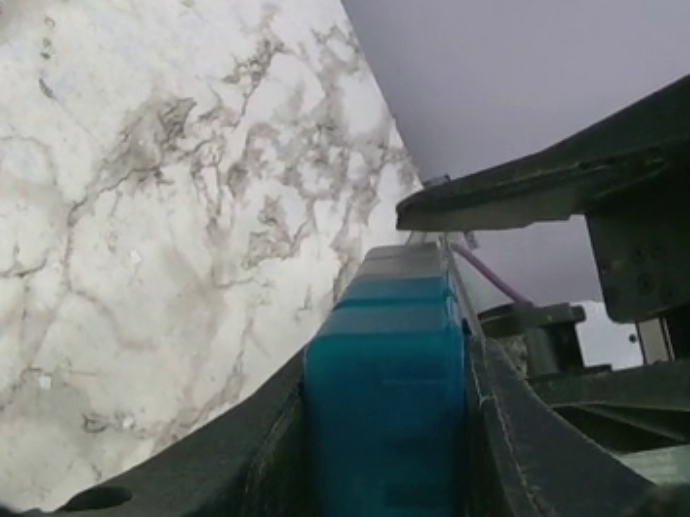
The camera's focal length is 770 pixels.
Between point column 605, row 211 and point column 363, row 469, the one closer to the camera is point column 363, row 469.
The difference in camera distance, point column 435, row 285 minus point column 535, row 502, is 71 millimetres.
The nearer to the camera, of point column 141, row 500 and point column 295, row 129, is point column 141, row 500.
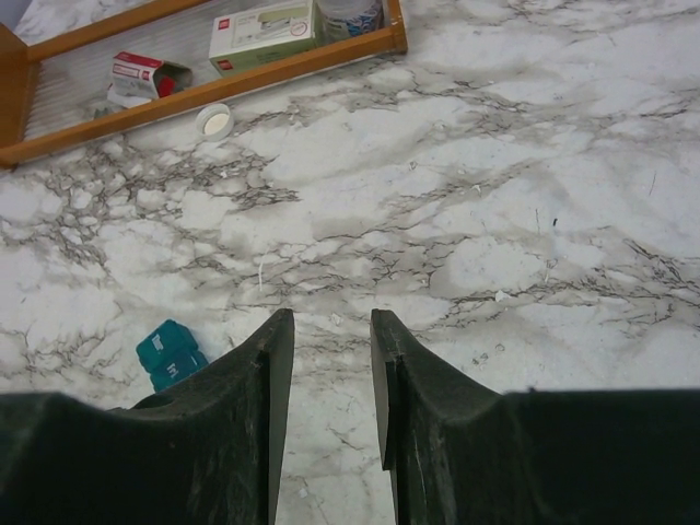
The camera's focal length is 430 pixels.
Between point column 490, row 107 and point column 111, row 124, the one closer to the camera is point column 490, row 107.
The difference in camera distance, point column 411, row 163 minus point column 528, row 293, is 65 millimetres.
The nearer to the camera, of point column 76, row 393 and point column 465, row 268, is point column 465, row 268.
